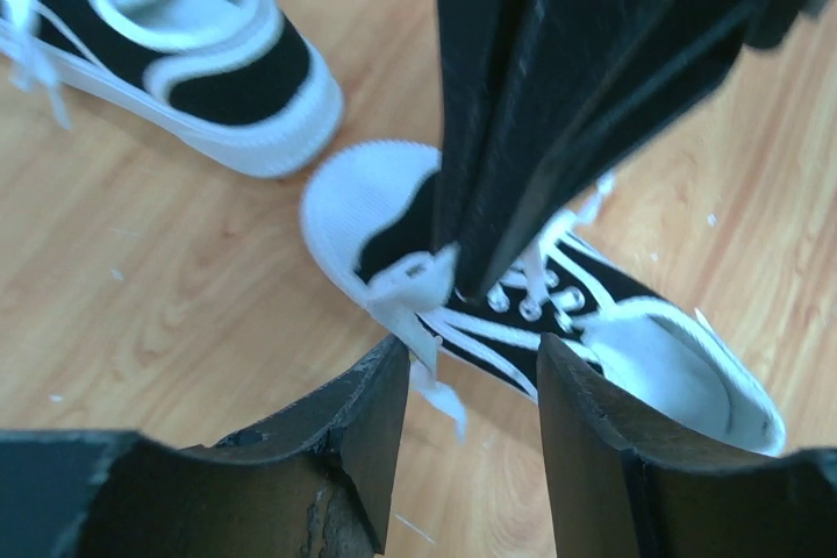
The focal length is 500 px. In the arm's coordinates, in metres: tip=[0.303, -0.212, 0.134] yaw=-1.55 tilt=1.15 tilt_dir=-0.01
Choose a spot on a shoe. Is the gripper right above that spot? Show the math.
Shoe: at (206, 64)
Where the gripper would land: (453, 375)
Gap right in the image ≈ -0.110 m
Gap up in the image ≈ 0.118 m
Image right, in the arm's axes = (cos(yaw), sin(yaw)) = (cos(-1.55), sin(-1.55)) = (0.021, -1.000)
Image up, in the arm's axes = (-sin(yaw), cos(yaw)) = (1.000, 0.021)
Move = gap right × image right + gap up × image up = -0.110 × (0.021, -1.000) + 0.118 × (1.000, 0.021) = (0.116, 0.112) m
Goal = tip + move = (0.303, -0.212) + (0.116, 0.112) = (0.419, -0.100) m
Distance to move = √(0.116² + 0.112²) = 0.161 m
Lined up (within 0.02 m)? 0.161 ≥ 0.02, so no
